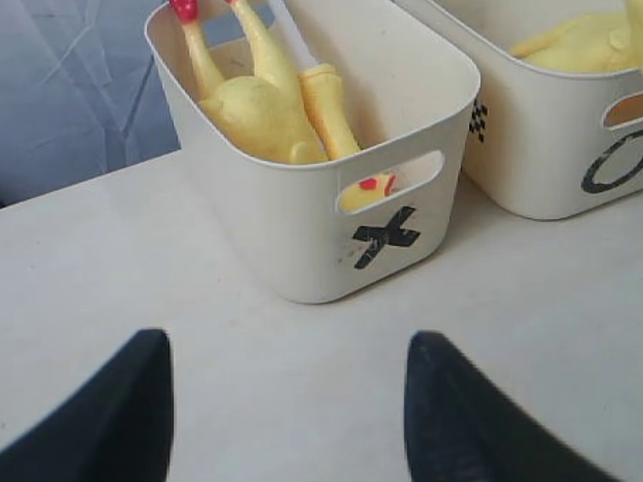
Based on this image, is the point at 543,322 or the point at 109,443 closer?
the point at 109,443

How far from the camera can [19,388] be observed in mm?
480

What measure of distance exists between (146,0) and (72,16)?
0.075 m

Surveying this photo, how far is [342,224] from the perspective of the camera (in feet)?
1.487

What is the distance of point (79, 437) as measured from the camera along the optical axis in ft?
0.271

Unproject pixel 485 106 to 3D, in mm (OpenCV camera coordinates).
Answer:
(123, -101, 528)

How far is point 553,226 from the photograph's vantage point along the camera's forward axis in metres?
0.569

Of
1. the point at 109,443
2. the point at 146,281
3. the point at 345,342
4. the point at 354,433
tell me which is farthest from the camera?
the point at 146,281

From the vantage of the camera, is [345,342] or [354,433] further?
[345,342]

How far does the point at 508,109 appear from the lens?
1.660 feet

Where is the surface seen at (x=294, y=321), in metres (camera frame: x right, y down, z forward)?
(-0.020, 0.059, 0.513)

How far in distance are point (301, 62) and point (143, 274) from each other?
213 mm

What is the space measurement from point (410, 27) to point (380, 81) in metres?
0.072

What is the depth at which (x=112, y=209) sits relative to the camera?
603 millimetres

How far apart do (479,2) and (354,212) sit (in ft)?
1.128

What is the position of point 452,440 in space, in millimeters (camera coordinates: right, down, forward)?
(17, 26, 95)

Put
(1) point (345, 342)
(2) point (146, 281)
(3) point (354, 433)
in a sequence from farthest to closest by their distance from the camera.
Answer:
(2) point (146, 281) > (1) point (345, 342) > (3) point (354, 433)

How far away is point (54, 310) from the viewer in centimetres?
52.6

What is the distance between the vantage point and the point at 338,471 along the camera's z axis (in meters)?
0.434

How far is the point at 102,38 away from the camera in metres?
0.707

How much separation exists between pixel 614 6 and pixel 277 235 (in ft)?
1.227

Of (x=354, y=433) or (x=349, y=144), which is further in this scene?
(x=349, y=144)

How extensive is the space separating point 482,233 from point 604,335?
0.387 feet
